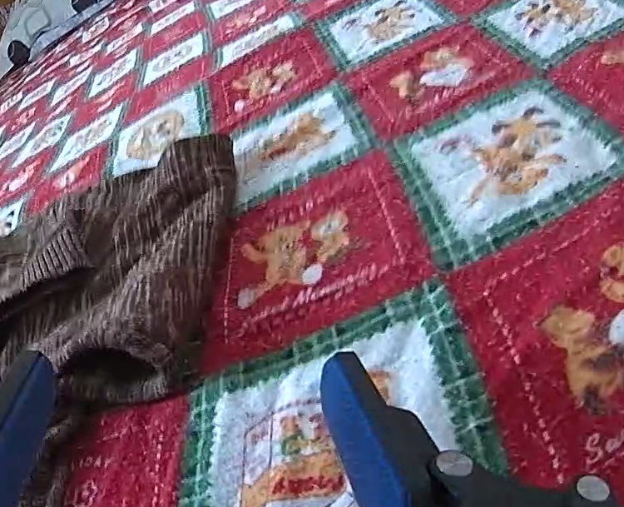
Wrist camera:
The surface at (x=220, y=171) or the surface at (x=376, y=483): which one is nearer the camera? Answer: Looks like the surface at (x=376, y=483).
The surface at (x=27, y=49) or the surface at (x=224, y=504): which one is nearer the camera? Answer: Looks like the surface at (x=224, y=504).
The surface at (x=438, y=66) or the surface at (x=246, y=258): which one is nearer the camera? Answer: Looks like the surface at (x=246, y=258).
